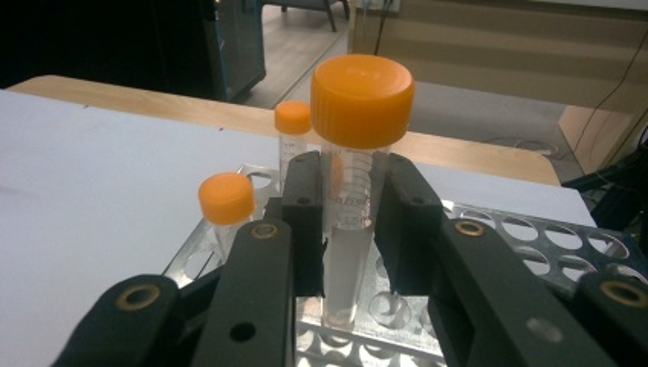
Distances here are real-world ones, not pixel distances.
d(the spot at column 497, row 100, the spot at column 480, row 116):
0.291 m.
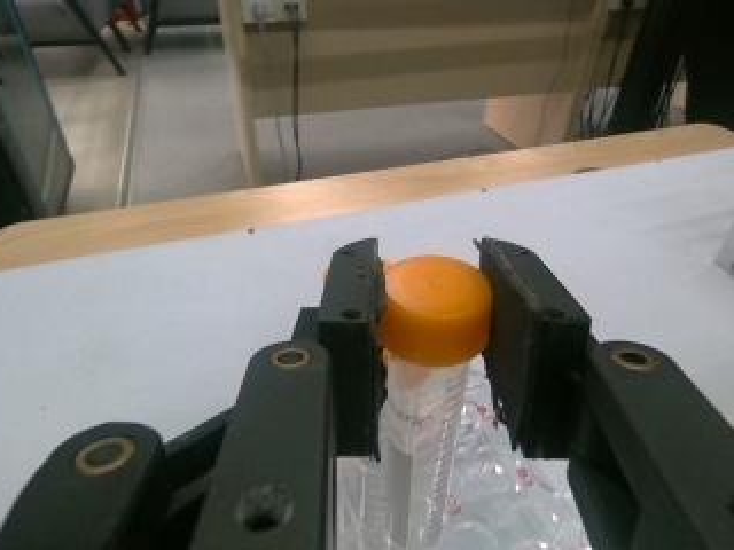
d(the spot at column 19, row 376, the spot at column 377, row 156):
1.866 m.
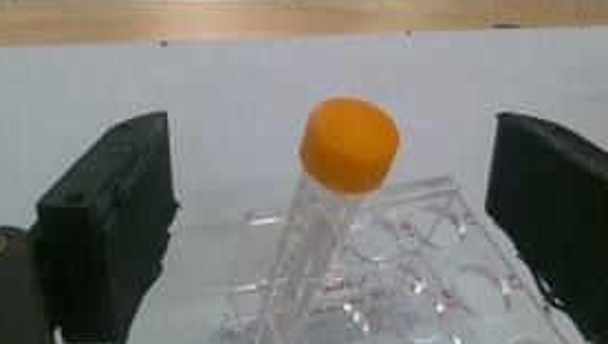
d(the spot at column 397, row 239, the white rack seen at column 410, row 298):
0.020 m.
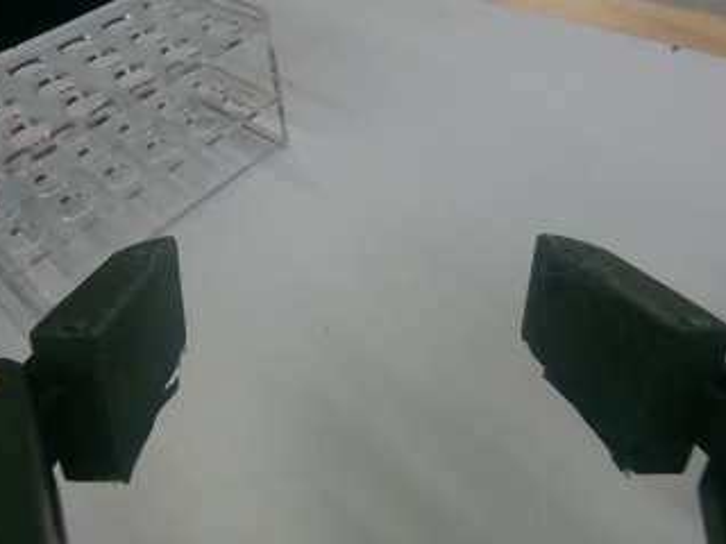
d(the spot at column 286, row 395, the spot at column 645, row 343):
0.130 m.
